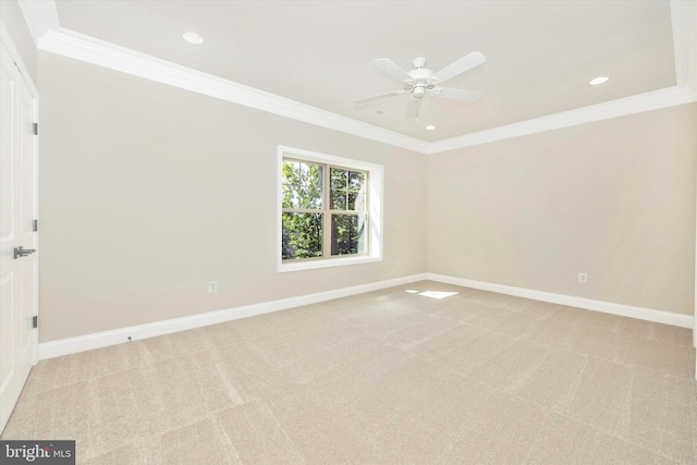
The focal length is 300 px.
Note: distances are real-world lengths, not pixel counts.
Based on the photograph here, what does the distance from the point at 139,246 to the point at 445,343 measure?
3.12 m

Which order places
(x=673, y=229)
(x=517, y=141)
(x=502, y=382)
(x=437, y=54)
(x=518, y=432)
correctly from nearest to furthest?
1. (x=518, y=432)
2. (x=502, y=382)
3. (x=437, y=54)
4. (x=673, y=229)
5. (x=517, y=141)

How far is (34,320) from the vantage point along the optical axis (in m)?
2.37

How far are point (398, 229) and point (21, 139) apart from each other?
467 cm

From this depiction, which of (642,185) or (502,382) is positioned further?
(642,185)

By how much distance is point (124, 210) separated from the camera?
2832 millimetres

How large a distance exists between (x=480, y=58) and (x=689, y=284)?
3.67 metres

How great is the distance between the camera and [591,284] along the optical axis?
4062mm

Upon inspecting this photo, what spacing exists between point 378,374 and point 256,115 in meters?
3.16

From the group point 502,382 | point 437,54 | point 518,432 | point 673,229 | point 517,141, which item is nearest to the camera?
point 518,432

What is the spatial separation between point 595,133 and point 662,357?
2.83 meters

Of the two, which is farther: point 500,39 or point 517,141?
point 517,141

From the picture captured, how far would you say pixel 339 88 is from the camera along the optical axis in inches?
136

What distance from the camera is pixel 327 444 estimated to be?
1.60 metres

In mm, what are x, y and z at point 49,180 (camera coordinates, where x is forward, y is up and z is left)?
(2490, 434, 2481)

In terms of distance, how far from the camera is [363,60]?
2838mm

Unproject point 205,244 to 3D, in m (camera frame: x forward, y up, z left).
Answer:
(3.31, -0.13, 1.58)

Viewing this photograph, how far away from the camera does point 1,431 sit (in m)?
1.60

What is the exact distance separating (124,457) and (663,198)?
18.0 ft

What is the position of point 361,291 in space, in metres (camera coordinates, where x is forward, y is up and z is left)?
(4.87, -0.95, -0.20)

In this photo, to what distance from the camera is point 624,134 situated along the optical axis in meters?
3.79

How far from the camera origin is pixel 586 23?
2.30 m

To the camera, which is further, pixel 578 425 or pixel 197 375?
pixel 197 375
